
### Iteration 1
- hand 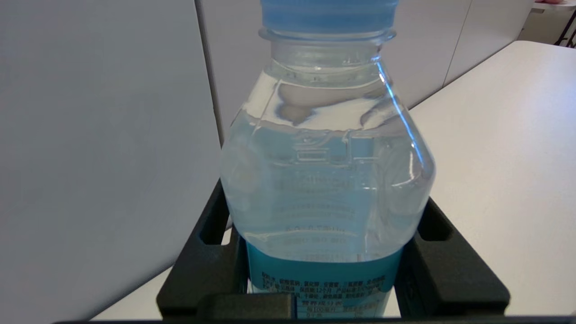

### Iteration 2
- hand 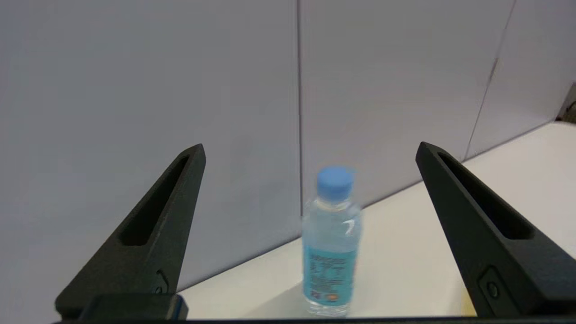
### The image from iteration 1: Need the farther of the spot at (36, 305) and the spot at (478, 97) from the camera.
the spot at (478, 97)

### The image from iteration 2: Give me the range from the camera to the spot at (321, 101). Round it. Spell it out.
thirty-six centimetres

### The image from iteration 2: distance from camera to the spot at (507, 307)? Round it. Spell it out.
seven centimetres

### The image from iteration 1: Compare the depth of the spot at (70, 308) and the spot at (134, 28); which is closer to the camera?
the spot at (134, 28)

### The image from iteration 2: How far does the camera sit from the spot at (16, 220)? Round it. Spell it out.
twenty-five centimetres

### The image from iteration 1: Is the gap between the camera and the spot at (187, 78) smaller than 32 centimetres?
yep

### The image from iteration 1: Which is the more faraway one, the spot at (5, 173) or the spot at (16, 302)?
the spot at (16, 302)

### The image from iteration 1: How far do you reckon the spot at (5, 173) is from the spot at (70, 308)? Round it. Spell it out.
ten centimetres

